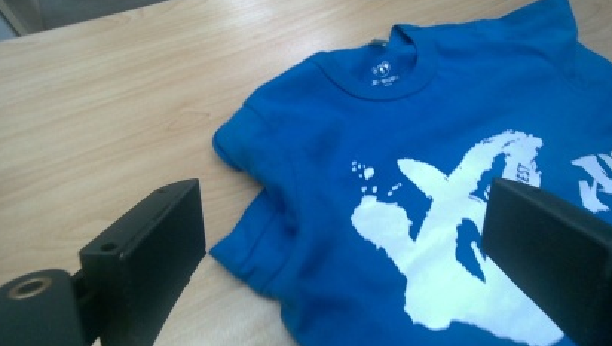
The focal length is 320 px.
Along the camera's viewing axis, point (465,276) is 16.7 cm out.
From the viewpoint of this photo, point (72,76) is 26.2 cm away.
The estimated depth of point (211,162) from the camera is 21.2 cm.
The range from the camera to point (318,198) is 17.8 cm.
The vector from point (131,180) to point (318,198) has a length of 12.0 cm.
